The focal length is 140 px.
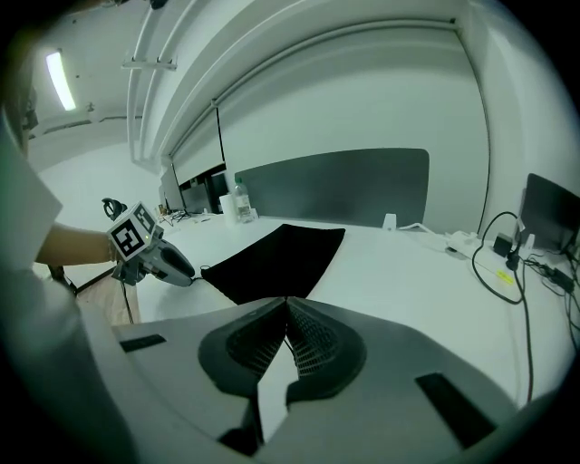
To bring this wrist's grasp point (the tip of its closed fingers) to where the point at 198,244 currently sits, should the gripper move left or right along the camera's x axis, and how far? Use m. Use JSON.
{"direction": "left", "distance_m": 0.364}

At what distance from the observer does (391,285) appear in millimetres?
206

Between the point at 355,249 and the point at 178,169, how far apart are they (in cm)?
275.0

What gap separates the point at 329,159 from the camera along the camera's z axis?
41.0 cm

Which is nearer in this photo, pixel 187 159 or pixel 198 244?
pixel 198 244

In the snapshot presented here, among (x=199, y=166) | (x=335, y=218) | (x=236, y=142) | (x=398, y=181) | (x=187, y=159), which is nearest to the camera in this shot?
(x=398, y=181)

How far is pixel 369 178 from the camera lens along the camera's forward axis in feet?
1.204

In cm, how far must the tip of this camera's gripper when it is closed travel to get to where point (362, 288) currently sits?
18.1

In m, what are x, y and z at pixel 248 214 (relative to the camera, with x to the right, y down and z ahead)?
(-0.198, -0.082, 0.654)

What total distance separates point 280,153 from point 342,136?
378 mm

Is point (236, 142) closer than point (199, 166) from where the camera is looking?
Yes

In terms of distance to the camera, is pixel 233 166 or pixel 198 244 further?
pixel 233 166

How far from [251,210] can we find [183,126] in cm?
164.1

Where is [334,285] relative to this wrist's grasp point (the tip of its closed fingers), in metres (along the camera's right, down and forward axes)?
(0.091, 0.048, 0.128)

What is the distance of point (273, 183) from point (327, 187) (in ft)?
0.789

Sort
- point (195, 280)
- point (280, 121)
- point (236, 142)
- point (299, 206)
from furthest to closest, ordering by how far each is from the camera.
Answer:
1. point (236, 142)
2. point (280, 121)
3. point (299, 206)
4. point (195, 280)

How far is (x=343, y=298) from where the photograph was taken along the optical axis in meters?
0.205

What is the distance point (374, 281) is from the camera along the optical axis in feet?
0.733

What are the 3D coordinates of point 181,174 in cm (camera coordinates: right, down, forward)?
(-177.3, -93.6, 182.6)

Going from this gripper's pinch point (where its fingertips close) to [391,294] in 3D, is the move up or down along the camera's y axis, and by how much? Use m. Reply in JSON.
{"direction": "down", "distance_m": 0.054}

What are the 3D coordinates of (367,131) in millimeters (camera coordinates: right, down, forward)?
(354, -450, 491)

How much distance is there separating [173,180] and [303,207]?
1.116 meters

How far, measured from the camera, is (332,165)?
414mm

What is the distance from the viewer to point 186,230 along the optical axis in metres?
0.721

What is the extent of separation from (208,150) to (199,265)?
1.382m

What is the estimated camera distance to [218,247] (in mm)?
450

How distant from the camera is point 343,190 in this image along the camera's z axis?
0.428 meters
